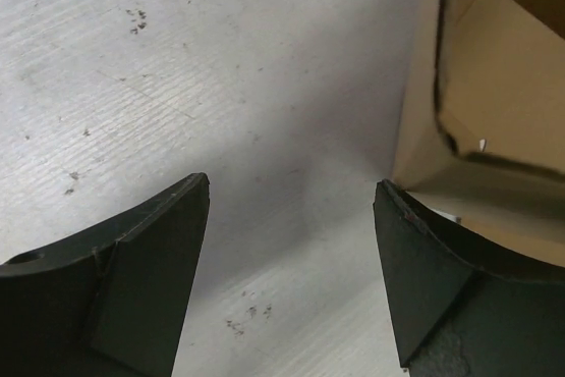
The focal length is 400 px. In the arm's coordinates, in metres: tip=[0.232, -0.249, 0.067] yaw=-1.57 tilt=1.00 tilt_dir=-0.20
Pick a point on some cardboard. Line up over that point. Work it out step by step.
Cardboard: pixel (514, 140)
Where the gripper would land: (263, 182)
Gap right in the image ≈ 0.180 m
Gap up in the image ≈ 0.030 m
Image right, in the arm's axes = (cos(yaw), sin(yaw)) = (cos(-1.57), sin(-1.57)) = (0.001, -1.000)
Image up, in the arm's axes = (-sin(yaw), cos(yaw)) = (1.000, 0.001)
Move = gap right × image right + gap up × image up = 0.180 × (0.001, -1.000) + 0.030 × (1.000, 0.001) = (0.030, -0.180) m
Goal = tip + move = (0.232, -0.249) + (0.030, -0.180) = (0.262, -0.429) m
Distance to move = √(0.030² + (-0.180)²) = 0.182 m
Lined up to begin with (within 0.02 m)? 0.182 ≥ 0.02, so no
